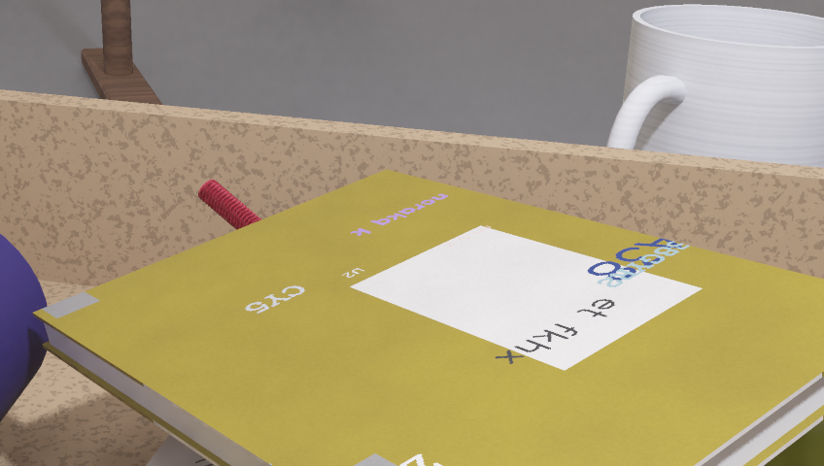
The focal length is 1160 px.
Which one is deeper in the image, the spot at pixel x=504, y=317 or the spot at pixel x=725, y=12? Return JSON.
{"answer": "spot at pixel x=725, y=12"}

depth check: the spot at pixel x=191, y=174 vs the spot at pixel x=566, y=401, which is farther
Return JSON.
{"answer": "spot at pixel x=191, y=174"}

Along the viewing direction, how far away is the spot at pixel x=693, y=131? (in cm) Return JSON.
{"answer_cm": 43.5}

